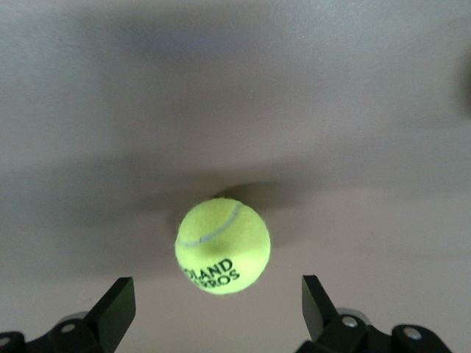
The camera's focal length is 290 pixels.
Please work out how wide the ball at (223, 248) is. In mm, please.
About 65 millimetres
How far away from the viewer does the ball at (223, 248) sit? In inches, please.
About 7 inches
